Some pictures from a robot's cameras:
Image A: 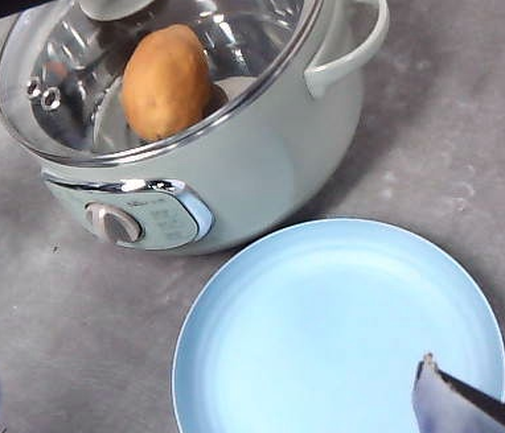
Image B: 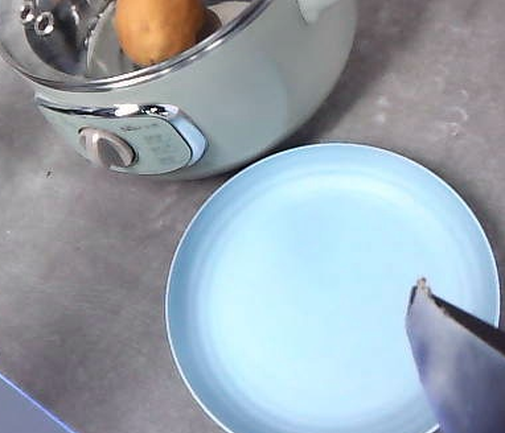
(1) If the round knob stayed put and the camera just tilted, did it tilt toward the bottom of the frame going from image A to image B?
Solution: yes
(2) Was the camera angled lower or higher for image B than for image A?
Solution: lower
